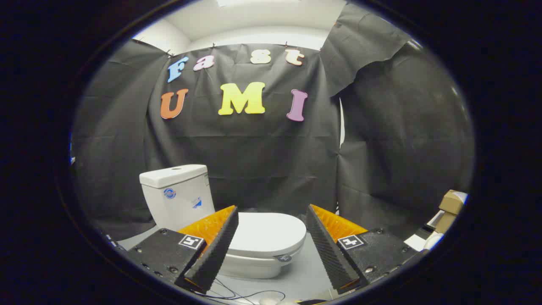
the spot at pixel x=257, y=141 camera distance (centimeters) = 111.3
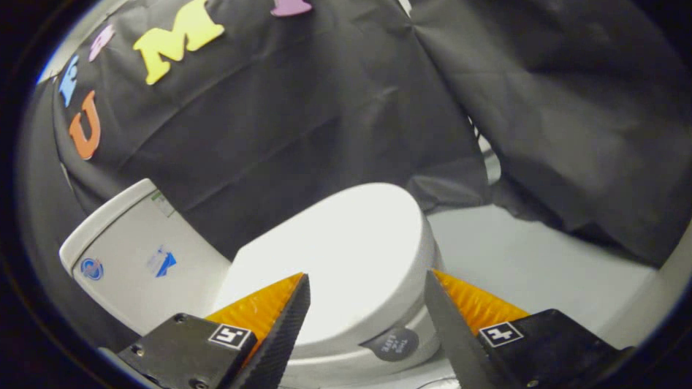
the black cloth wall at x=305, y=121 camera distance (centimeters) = 89.7
